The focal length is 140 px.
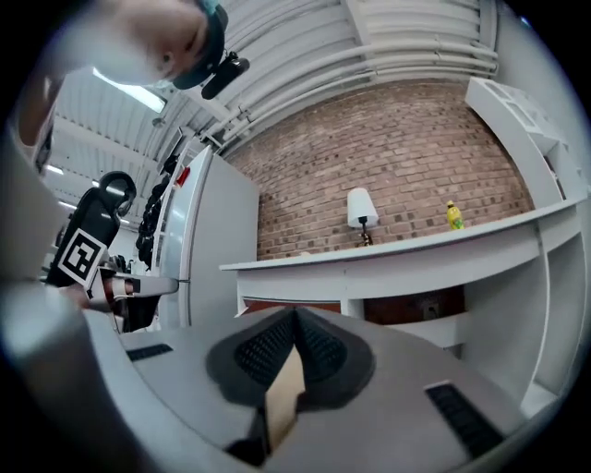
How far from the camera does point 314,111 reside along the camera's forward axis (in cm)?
124.3

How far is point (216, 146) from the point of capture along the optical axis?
174.7 cm

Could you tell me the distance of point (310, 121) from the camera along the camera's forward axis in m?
1.218

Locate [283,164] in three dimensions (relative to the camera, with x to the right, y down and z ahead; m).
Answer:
(-0.134, -0.659, 1.224)

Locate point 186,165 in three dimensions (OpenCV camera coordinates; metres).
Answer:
(-1.214, -0.758, 1.195)

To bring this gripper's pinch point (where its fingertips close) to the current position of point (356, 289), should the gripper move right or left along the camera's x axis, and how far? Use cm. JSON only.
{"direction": "right", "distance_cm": 12.4}

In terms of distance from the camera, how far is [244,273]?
0.395 meters

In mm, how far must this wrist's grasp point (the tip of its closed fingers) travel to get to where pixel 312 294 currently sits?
203

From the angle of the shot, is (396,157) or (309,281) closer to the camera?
(309,281)

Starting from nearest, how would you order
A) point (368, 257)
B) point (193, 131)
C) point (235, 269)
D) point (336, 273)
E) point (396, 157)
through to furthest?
point (368, 257) < point (336, 273) < point (235, 269) < point (396, 157) < point (193, 131)

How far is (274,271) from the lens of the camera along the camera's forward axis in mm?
345

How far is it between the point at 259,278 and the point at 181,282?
48.1 centimetres

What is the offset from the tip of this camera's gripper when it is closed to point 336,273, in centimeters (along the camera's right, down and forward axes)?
(8.8, 2.7, 17.0)

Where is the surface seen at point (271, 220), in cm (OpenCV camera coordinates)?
(-20.8, -12.2, 112.8)

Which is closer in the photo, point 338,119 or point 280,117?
point 338,119

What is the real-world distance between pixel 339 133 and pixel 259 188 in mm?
855

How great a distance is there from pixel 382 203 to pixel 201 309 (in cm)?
115.9

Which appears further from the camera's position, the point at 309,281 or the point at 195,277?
the point at 195,277

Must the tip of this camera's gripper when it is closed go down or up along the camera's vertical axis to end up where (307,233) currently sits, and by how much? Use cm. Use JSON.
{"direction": "up", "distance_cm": 6.7}

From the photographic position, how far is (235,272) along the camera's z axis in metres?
0.818

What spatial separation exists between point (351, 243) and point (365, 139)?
825 millimetres

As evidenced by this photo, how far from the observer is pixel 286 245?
1009 millimetres

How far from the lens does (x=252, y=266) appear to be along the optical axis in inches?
12.09

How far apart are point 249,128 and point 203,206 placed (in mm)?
1614

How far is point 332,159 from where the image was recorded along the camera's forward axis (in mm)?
987

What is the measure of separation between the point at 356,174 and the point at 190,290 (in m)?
1.194

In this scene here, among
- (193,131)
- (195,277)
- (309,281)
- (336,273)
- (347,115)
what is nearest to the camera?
(336,273)
